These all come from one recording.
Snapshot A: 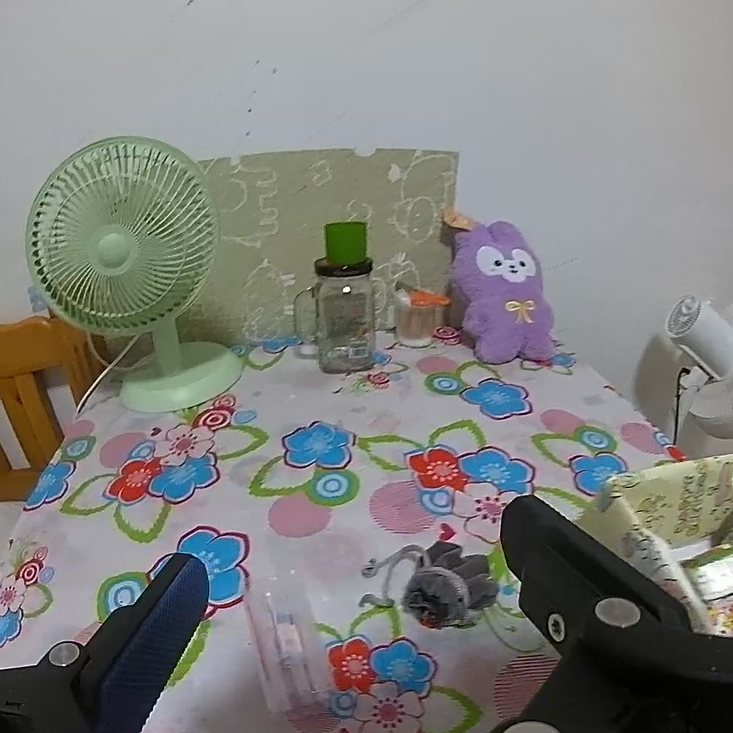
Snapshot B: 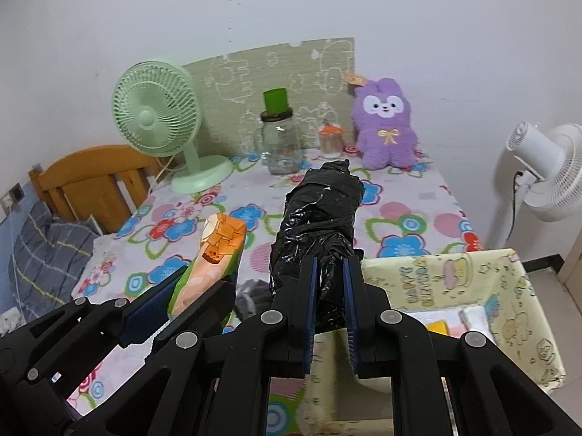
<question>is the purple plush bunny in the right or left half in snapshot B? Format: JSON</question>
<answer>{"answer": "right"}</answer>
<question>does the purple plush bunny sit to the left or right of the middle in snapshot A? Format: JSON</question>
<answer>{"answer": "right"}</answer>
